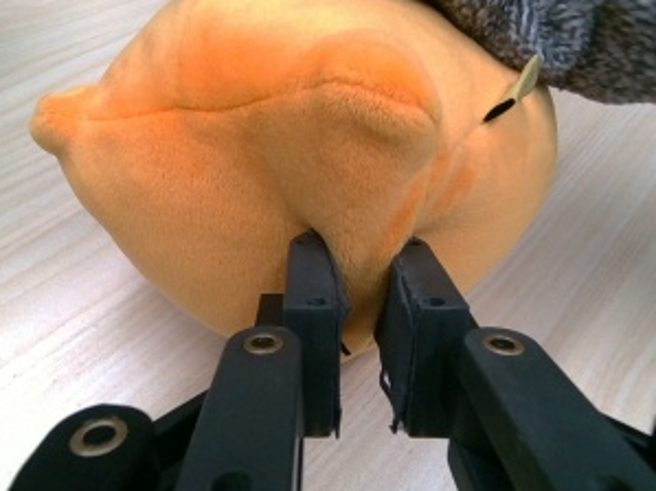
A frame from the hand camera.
Is the distance from the camera to the spot at x=632, y=117 smaller than the distance from the camera to the spot at x=652, y=29?
no
Is the distance from the camera to the spot at x=387, y=424 smaller than the distance from the camera to the spot at x=115, y=158?
no
Is the distance from the camera to the spot at x=34, y=286 smaller than the distance from the camera to the spot at x=47, y=36?
yes
Estimate the distance from the camera to the spot at x=613, y=209.
23.3 cm
